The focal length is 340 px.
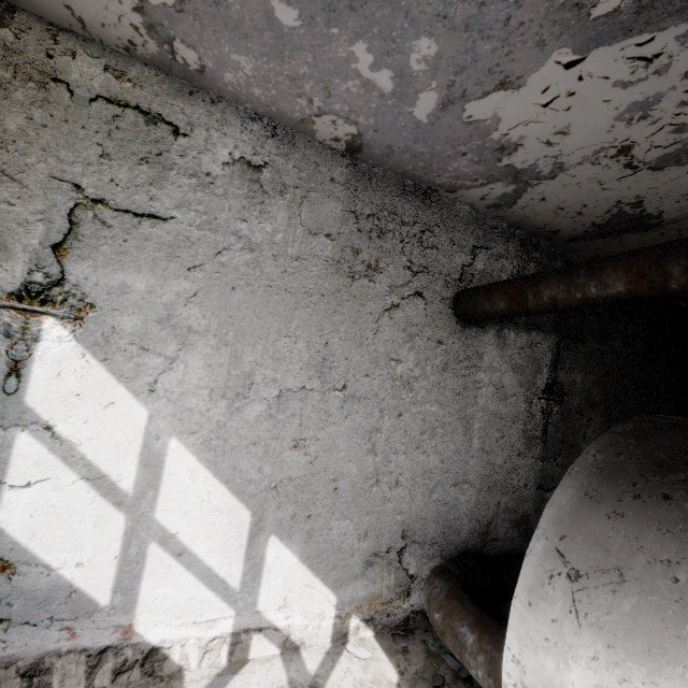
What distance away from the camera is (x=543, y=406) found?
6668 millimetres

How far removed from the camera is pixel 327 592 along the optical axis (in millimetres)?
4758

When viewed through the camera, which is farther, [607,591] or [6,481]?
[6,481]

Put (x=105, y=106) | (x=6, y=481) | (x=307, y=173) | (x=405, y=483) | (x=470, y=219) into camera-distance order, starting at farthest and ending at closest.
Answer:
(x=470, y=219) → (x=405, y=483) → (x=307, y=173) → (x=105, y=106) → (x=6, y=481)

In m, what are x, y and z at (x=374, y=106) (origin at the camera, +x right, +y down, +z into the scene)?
(0.37, -2.86, 4.14)

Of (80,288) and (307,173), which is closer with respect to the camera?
(80,288)

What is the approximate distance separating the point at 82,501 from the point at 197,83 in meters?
4.98

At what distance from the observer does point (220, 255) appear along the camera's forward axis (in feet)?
14.1

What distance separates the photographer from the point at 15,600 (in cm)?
342

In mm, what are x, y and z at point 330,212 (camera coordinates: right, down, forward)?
(-193, -1887, 4930)

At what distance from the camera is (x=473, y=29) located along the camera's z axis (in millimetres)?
3102

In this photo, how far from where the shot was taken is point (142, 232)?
396 centimetres

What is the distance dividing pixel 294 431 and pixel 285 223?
2.82 meters

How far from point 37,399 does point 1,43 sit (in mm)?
3627

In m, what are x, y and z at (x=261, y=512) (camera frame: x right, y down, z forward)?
(-1.06, 2.16, 4.42)

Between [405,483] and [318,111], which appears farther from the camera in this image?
[405,483]

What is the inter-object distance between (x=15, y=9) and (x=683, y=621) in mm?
7264

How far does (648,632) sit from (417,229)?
5.05 meters

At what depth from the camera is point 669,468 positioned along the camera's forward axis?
2.32m

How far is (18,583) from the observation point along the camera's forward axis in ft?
11.3

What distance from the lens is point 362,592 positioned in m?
4.98

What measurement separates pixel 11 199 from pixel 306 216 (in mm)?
3150

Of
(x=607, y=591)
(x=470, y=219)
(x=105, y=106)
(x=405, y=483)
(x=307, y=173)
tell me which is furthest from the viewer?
(x=470, y=219)
